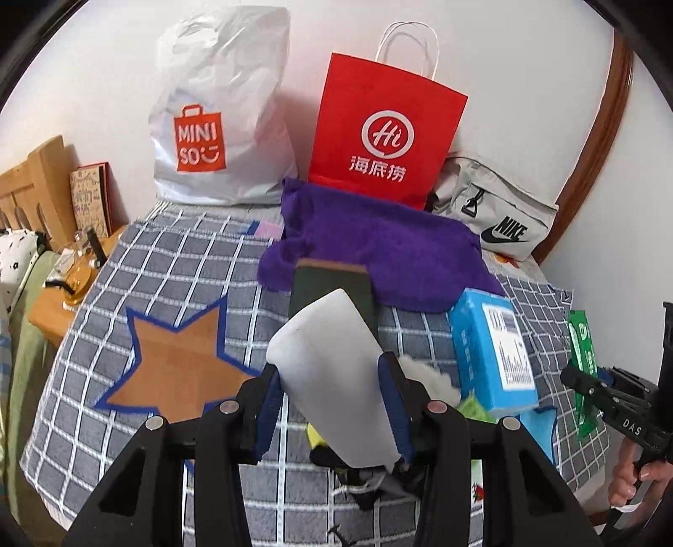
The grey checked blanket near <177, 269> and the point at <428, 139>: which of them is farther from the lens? The more distant is the point at <428, 139>.
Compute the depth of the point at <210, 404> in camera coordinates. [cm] Somewhere near 20.2 centimeters.
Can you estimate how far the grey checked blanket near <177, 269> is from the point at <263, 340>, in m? 0.155 meters or so.
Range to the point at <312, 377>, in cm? I'd estimate 10.8 centimeters.
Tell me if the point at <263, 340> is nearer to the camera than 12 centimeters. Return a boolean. False
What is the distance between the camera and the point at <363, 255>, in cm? I'd estimate 36.6 centimeters.
